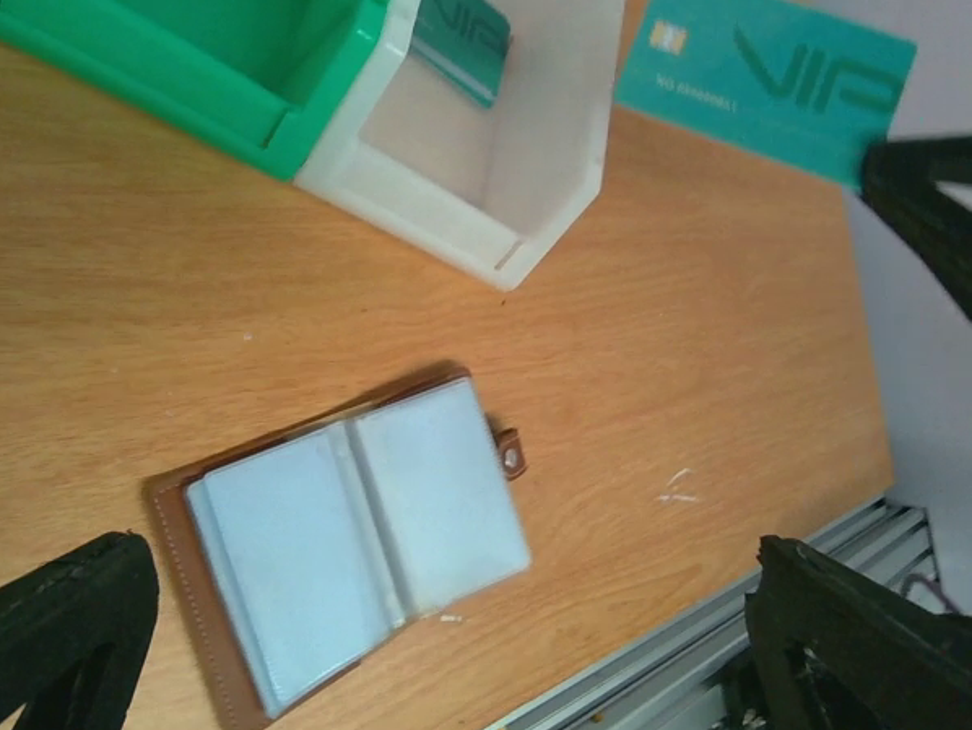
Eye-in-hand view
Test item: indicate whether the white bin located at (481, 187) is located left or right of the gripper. Right.
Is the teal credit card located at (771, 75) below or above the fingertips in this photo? Above.
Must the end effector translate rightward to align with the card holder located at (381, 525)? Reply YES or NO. NO.
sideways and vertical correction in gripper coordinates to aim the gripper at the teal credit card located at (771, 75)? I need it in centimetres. 10.1 cm right; 6.2 cm up.
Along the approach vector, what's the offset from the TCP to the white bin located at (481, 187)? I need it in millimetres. 283 mm.
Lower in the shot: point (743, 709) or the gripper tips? Point (743, 709).
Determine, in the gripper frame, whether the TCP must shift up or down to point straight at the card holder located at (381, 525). Down.
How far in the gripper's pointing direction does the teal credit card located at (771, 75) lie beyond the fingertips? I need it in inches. 5.9 in.
